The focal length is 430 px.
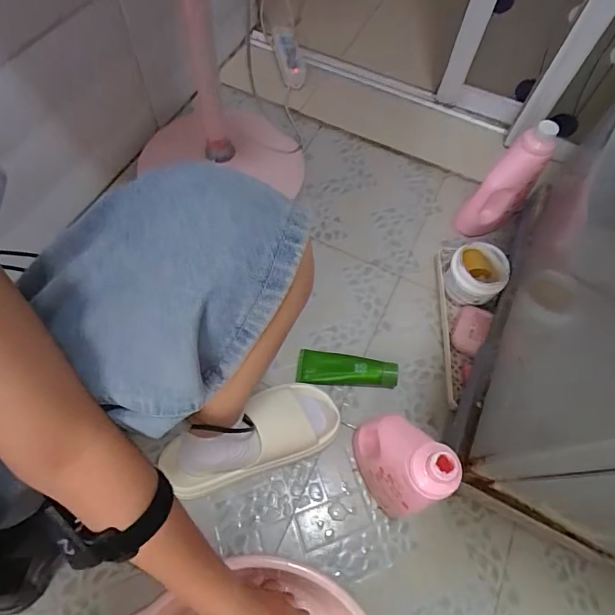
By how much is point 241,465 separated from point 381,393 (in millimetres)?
259

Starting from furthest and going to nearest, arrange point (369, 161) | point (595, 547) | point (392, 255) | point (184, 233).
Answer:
point (369, 161) > point (392, 255) > point (595, 547) > point (184, 233)

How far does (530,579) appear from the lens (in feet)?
1.974

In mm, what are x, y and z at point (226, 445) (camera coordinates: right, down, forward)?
(-99, 168, 521)

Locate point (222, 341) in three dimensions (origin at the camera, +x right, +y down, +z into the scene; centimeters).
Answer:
(-5.8, 2.3, 29.4)

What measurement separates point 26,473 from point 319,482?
0.429 meters

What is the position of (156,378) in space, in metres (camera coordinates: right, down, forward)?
(-0.104, 0.049, 0.294)

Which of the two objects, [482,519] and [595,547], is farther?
[482,519]

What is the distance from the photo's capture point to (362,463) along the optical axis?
24.31 inches

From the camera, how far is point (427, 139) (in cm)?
100.1

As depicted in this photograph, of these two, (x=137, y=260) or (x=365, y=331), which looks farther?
(x=365, y=331)

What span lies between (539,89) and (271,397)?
804 mm

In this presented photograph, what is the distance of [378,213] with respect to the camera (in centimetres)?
87.8

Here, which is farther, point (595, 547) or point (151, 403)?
point (595, 547)

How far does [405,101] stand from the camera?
1005 millimetres

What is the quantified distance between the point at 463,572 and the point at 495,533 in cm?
7.3

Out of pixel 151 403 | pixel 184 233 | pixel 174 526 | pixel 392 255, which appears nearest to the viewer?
pixel 184 233

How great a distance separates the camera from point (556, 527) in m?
0.549

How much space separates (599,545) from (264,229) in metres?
0.579

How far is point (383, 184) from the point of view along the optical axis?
36.39 inches

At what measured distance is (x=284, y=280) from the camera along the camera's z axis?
263 millimetres

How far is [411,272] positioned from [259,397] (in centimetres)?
38.0

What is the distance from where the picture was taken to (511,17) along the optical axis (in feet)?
2.660
